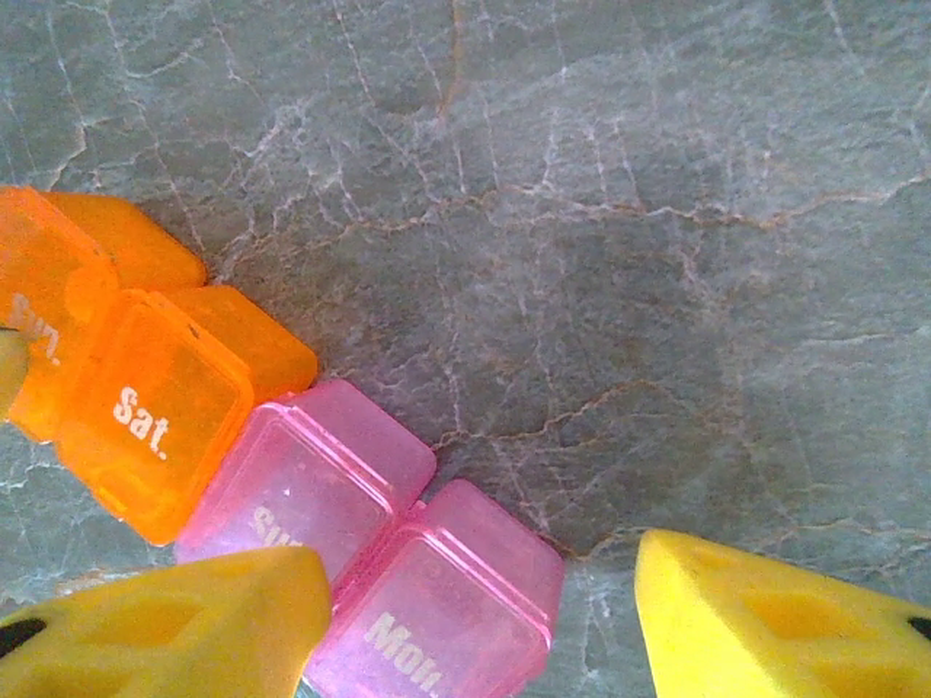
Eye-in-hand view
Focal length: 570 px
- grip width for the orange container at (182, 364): 1.1 inches.
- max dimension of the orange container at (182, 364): 1.6 inches.
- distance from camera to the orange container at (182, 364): 3.5 inches.
